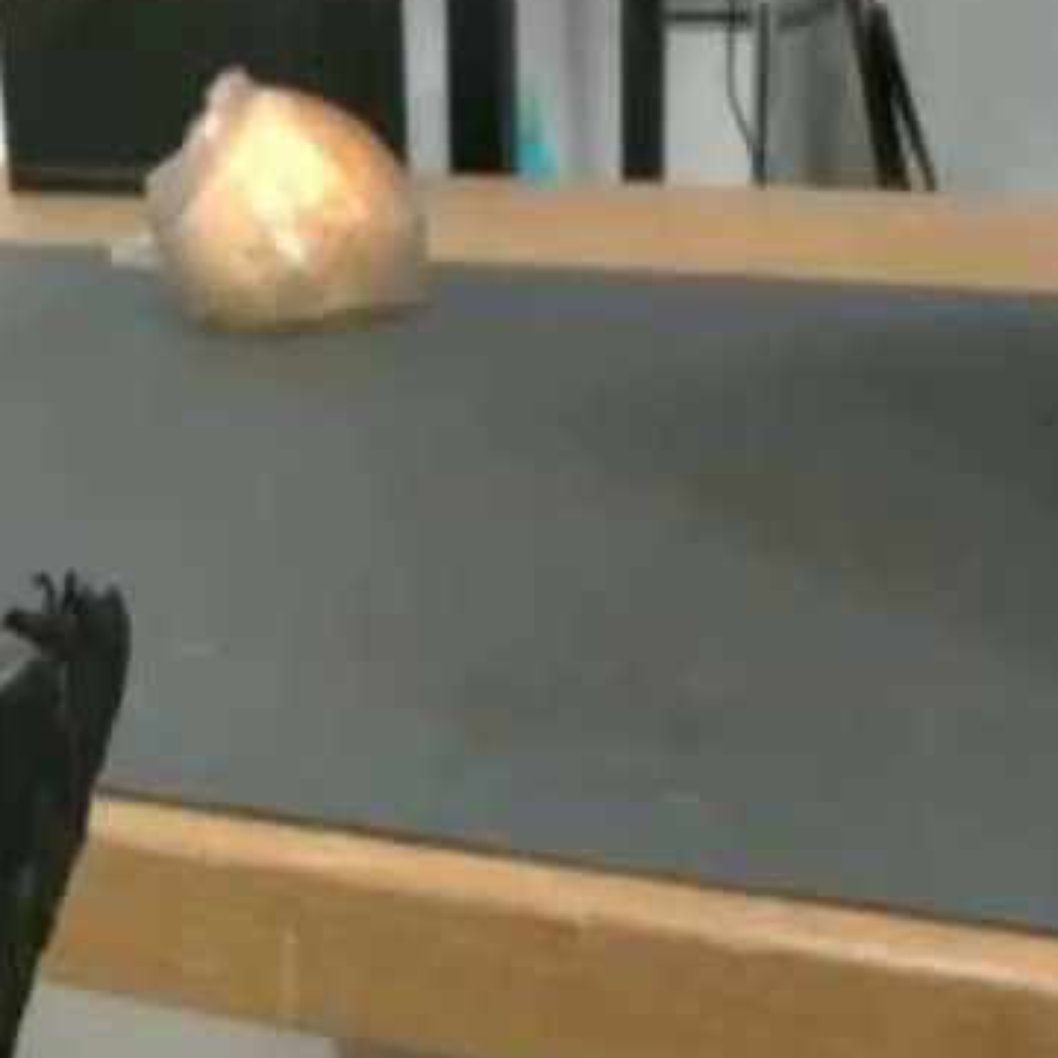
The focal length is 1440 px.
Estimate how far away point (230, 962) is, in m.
0.25
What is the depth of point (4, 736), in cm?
10.5
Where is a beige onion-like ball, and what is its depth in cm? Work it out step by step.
Location: (286, 216)
Edges: (148, 201), (415, 201)
Size in the image = 415 - 148 = 267 px
Actual size: about 9.3 cm
Distance from the camera = focal length * actual size / size in the image = 1440 * 9.3 / 267 = 50.2 cm
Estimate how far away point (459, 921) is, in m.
0.23
